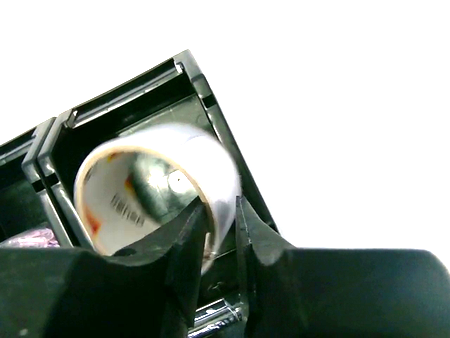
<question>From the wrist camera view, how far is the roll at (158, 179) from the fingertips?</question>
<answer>89 mm</answer>
